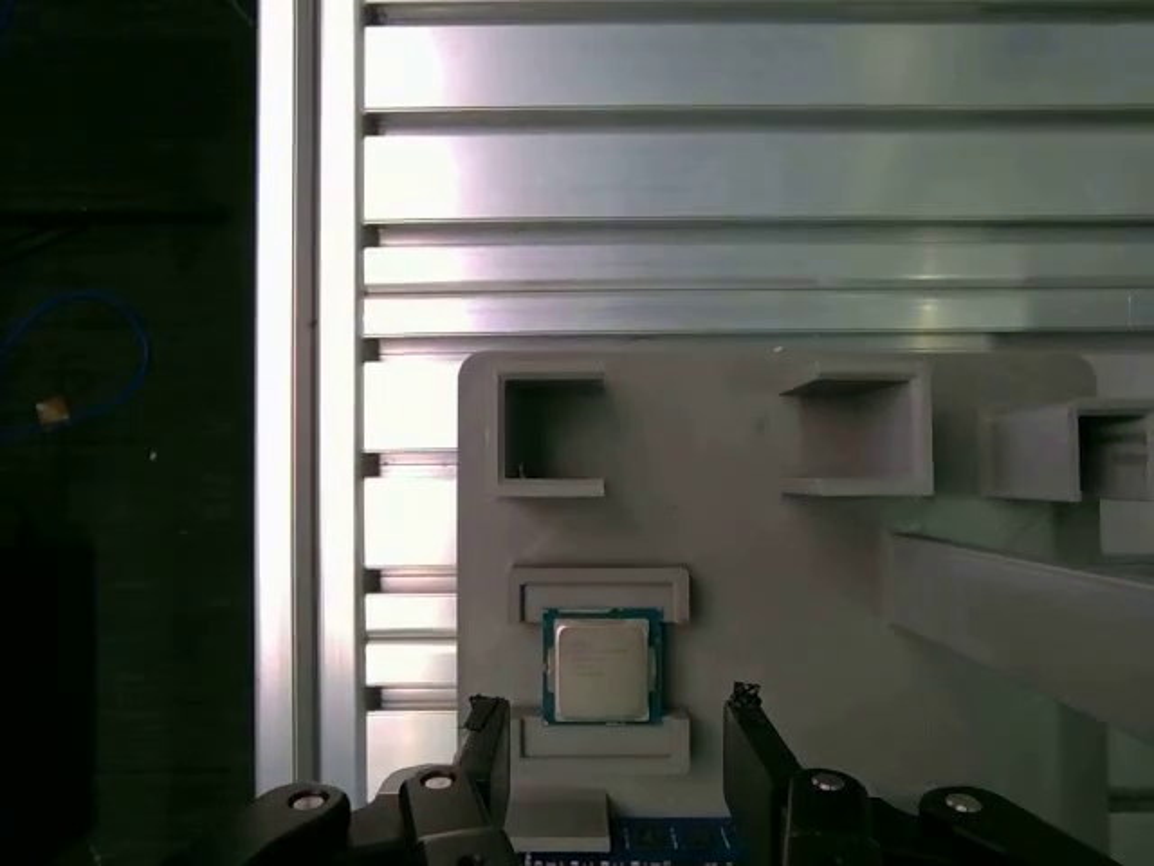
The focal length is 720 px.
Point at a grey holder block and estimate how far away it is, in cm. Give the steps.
Location: (538, 587)
Opposite edges: (511, 595), (687, 595)
Size in pixels = 687 - 511 = 176 px
Physical size ≈ 5.6 cm
Distance = focal length · physical size / size in pixels = 720 · 5.6 / 176 = 22.9 cm
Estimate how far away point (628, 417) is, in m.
0.24
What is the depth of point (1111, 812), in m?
0.24
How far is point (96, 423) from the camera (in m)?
1.09
